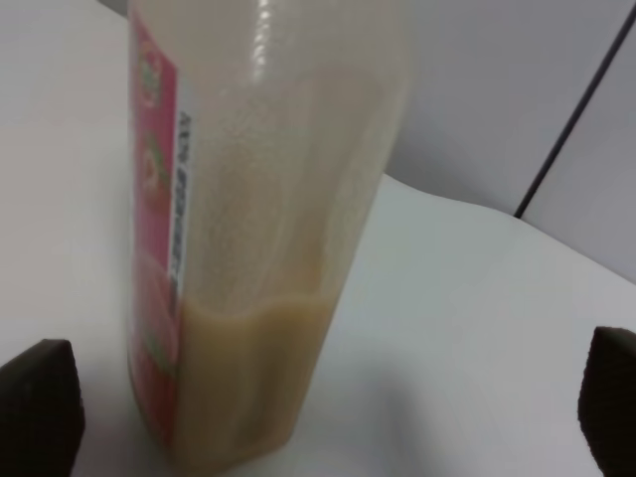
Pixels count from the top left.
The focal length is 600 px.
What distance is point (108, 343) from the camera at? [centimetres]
17.6 cm

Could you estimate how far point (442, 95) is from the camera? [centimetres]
32.3 cm

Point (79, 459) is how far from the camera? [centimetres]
14.8 cm

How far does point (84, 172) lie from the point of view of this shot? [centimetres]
23.3 cm

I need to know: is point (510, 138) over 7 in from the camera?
yes

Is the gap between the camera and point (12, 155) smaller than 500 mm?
yes

